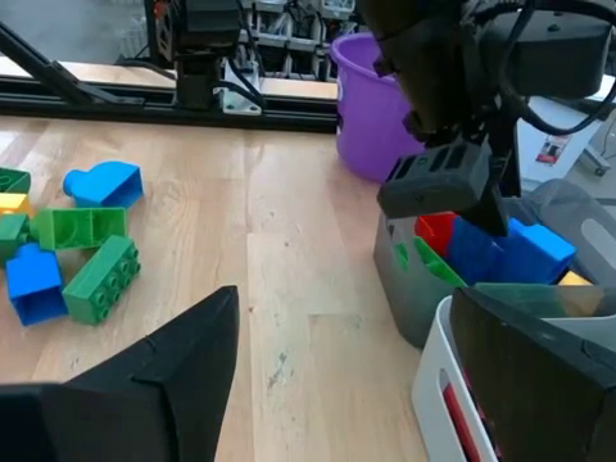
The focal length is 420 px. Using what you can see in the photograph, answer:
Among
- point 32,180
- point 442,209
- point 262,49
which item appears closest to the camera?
point 442,209

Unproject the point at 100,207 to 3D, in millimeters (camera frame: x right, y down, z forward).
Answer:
(-179, -21, 360)

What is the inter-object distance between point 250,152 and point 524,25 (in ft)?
1.129

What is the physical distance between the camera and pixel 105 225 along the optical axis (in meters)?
0.336

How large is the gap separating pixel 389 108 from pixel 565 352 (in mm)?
370

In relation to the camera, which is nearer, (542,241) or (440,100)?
(440,100)

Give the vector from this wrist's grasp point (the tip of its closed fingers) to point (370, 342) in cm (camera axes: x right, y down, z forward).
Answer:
(3.7, 6.5, 20.9)

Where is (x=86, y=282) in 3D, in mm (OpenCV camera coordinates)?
(-153, 36, 288)

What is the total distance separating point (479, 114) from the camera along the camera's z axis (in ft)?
0.790

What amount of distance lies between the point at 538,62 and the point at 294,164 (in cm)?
31.3

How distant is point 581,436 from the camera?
62mm

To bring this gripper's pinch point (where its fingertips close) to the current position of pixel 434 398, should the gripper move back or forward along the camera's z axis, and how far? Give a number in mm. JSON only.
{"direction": "forward", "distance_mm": 137}

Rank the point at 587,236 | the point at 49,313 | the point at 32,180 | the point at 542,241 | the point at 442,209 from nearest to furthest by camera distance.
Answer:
the point at 442,209 → the point at 49,313 → the point at 542,241 → the point at 587,236 → the point at 32,180

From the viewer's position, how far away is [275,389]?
0.911 ft

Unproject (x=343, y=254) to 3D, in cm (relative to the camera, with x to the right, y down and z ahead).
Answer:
(3.3, 2.2, 38.9)

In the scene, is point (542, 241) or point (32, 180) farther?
point (32, 180)

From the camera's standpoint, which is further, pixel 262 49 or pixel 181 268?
pixel 262 49

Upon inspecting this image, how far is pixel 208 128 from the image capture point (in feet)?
1.763

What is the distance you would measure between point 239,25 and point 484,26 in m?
0.327

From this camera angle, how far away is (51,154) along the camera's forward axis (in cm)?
45.1

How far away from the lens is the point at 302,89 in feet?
2.128

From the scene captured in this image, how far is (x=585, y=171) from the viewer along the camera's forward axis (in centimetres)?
253.3

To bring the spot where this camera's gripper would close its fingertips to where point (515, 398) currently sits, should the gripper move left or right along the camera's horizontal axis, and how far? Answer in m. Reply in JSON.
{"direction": "right", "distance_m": 0.029}

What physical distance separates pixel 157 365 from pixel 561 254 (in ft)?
1.091

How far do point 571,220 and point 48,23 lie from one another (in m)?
3.523

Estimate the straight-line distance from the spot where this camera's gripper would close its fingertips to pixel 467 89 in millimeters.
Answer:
181

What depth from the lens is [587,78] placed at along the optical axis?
21.1 cm
